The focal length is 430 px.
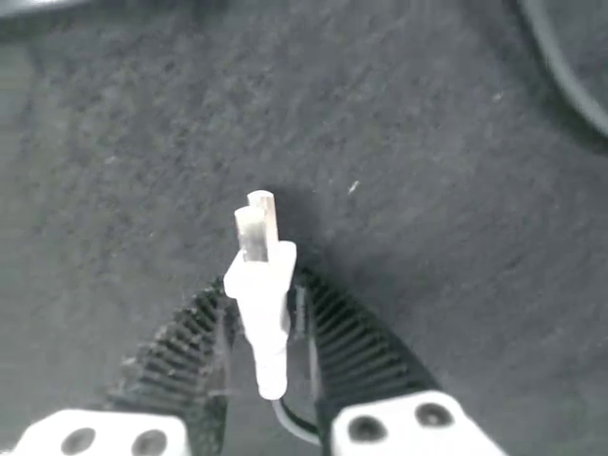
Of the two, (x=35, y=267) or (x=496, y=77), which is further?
(x=35, y=267)

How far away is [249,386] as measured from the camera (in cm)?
14.3

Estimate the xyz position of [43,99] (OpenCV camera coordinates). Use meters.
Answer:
(-0.061, -0.029, 0.103)

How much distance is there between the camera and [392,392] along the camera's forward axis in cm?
8.5

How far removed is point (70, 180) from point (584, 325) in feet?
0.502

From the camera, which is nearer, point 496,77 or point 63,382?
point 496,77

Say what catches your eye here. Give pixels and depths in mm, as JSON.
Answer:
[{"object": "black table", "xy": [456, 142], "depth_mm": 108}, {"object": "plug", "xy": [258, 271], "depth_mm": 107}]

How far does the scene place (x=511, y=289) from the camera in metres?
0.126

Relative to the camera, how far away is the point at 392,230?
0.383ft

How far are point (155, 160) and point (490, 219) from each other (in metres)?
0.090

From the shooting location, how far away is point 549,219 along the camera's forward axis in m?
0.117

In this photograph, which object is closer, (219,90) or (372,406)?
(372,406)

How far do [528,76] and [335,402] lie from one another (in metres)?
0.085

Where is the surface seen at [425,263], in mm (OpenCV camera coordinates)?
(36, 12, 122)

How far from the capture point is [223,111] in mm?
104

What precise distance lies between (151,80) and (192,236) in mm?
41

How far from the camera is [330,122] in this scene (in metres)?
0.105

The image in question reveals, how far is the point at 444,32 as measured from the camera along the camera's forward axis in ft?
0.320
